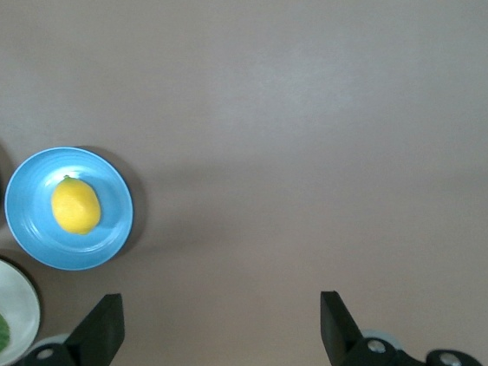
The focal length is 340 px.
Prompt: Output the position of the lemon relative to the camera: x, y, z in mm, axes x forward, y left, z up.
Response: (482, 245, -45)

